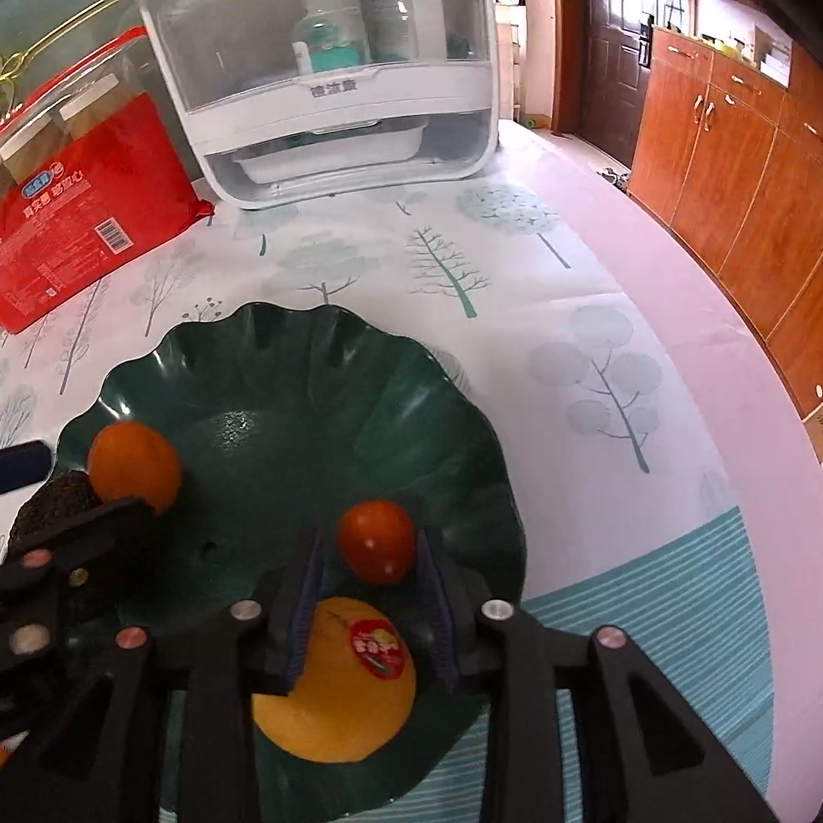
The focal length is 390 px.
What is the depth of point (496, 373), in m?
0.181
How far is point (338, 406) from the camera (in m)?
0.169
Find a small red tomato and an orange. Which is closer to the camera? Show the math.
Small red tomato: at (376, 530), depth ≈ 12.6 cm
Orange: at (348, 704), depth ≈ 8.3 cm
Comparison: 8.3 < 12.6
Closer: orange
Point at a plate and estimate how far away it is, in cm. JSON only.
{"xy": [292, 418], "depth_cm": 17.4}
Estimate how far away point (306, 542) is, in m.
0.107
